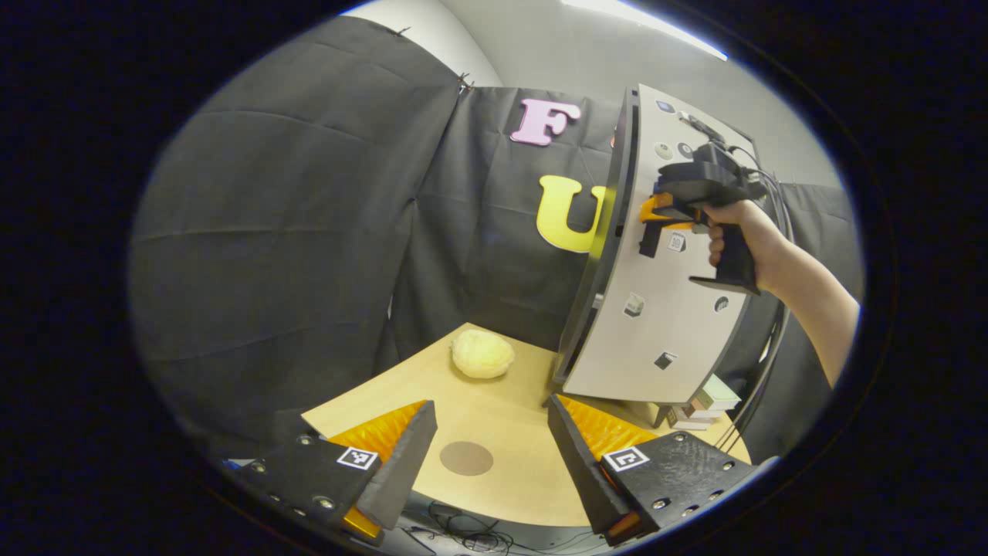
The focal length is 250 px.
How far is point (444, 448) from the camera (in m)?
0.39
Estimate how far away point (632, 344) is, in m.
0.39
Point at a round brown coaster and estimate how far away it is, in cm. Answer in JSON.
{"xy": [466, 458], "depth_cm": 37.5}
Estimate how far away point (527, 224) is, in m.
0.95
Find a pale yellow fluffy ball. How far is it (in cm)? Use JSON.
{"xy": [482, 354], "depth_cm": 66.2}
